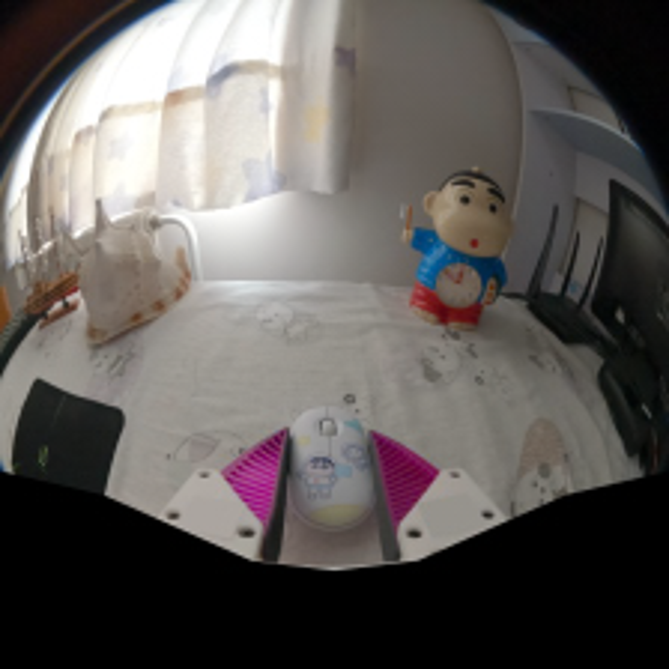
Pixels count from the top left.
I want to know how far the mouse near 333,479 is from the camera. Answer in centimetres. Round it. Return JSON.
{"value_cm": 12}
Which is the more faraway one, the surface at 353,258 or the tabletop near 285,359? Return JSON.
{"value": "surface at 353,258"}
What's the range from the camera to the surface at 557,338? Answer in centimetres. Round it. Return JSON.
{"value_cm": 36}
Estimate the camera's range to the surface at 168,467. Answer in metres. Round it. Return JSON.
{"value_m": 0.16}
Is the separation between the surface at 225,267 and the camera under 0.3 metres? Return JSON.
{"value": false}
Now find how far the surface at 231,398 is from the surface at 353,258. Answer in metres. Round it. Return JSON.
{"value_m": 0.52}
